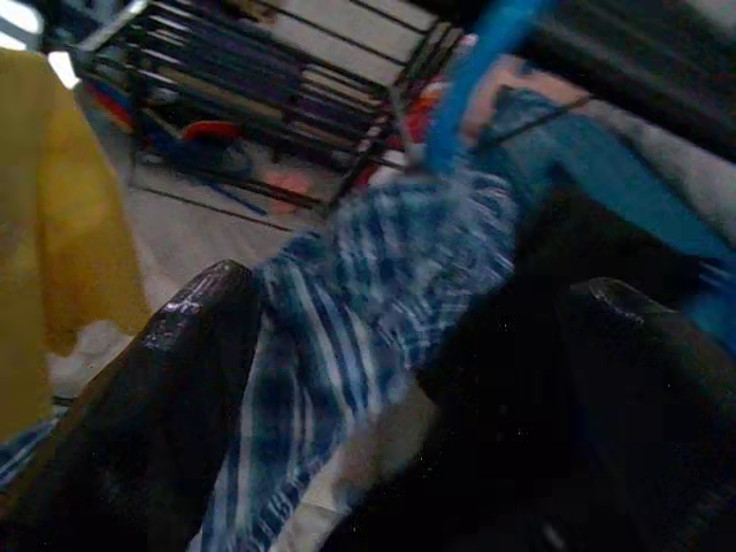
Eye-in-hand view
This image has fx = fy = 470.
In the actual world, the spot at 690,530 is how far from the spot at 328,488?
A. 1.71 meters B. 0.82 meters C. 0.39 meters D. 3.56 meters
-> B. 0.82 meters
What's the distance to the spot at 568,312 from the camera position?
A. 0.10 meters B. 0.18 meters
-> A. 0.10 meters
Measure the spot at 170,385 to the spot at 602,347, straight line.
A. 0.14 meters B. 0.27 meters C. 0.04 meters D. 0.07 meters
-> D. 0.07 meters
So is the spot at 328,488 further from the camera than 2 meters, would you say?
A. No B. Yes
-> A. No
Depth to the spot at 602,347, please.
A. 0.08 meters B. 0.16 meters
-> A. 0.08 meters
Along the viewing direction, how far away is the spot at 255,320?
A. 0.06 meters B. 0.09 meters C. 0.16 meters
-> B. 0.09 meters
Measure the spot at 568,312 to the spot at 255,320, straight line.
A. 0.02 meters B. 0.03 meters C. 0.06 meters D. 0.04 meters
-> C. 0.06 meters
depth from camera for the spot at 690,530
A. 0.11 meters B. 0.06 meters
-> B. 0.06 meters
